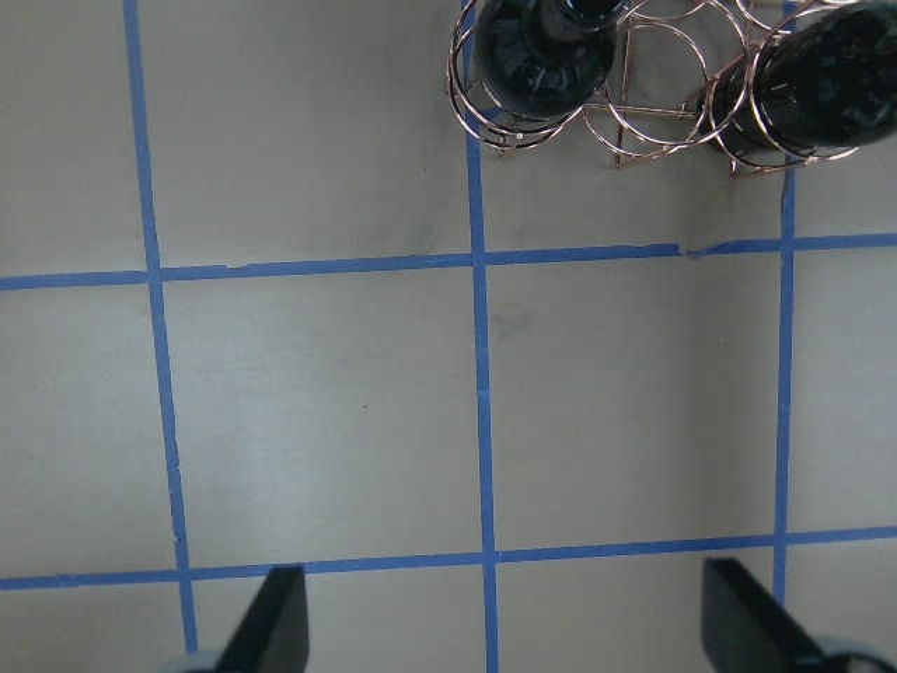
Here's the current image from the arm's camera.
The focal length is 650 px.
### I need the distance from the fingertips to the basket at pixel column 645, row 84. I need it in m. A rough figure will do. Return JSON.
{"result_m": 0.42}

